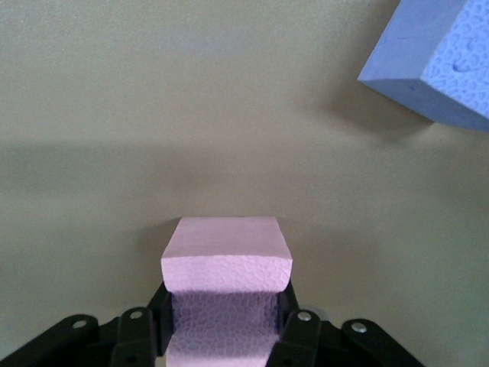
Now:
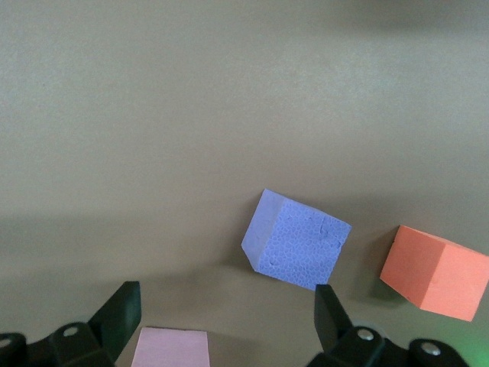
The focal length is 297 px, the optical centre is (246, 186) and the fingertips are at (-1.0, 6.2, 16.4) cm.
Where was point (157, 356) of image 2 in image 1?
[205, 238]
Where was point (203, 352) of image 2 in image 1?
[274, 232]
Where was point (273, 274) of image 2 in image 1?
[451, 91]
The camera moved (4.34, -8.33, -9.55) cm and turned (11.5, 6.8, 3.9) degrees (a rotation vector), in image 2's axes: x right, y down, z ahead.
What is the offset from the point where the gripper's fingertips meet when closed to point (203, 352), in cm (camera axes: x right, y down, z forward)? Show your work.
In image 1: (274, 232)
Lens distortion: small
Corrected for the turn = (274, 232) rotated by (-11.5, -6.8, -3.9) degrees = (244, 295)
Shift in y = 295 - 352 = -57 px
Pixels from centre = 295 - 186 = 109 px
Depth = (focal length × move down - pixels from centre × move ahead) / shift = (297 × (-8.33) - 109 × (-9.55)) / (-57) = (-2474.01 - (-1040.95)) / (-57) = -1433.06 / (-57) = 25.1 cm
Right of the camera = (x - centre x) × depth / focal length = (203 - 246) × 25.1 / 297 = -3.6 cm
Down from the camera = (y - centre y) × depth / focal length = (352 - 186) × 25.1 / 297 = 14.0 cm
From the fingertips = (right, down, depth) - fingertips = (-3.6, 14.0, 25.1) - (-1.0, 6.2, 16.4) = (-2.6, 7.8, 8.7) cm
If I closed now, would that point be between the fingertips? no
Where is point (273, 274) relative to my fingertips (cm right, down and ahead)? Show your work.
In image 1: (451, 91)
Lens distortion: small
Corrected for the turn = (451, 91) rotated by (-11.5, -6.8, -3.9) degrees = (391, 147)
Shift in y = 147 - 274 = -127 px
Pixels from centre = 147 - 186 = -39 px
Depth = (focal length × move down - pixels from centre × move ahead) / shift = (297 × (-8.33) - (-39) × (-9.55)) / (-127) = (-2474.01 - 372.45) / (-127) = -2846.46 / (-127) = 22.4 cm
Right of the camera = (x - centre x) × depth / focal length = (273 - 246) × 22.4 / 297 = 2.0 cm
Down from the camera = (y - centre y) × depth / focal length = (274 - 186) × 22.4 / 297 = 6.6 cm
From the fingertips = (right, down, depth) - fingertips = (2.0, 6.6, 22.4) - (-1.0, 6.2, 16.4) = (3.0, 0.4, 6.0) cm
If I closed now, would that point be between the fingertips? no
